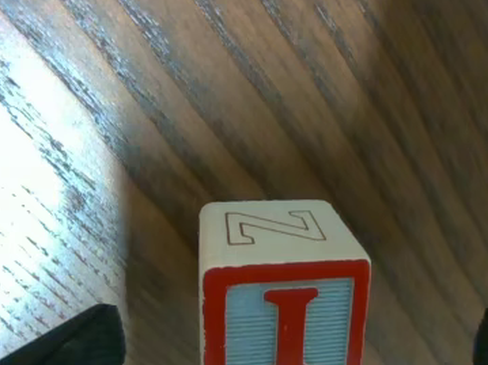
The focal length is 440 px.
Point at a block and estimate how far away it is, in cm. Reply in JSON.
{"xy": [284, 262], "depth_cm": 7.6}
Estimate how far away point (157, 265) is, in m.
0.103
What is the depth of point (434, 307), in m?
0.124
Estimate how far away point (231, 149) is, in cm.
9.9
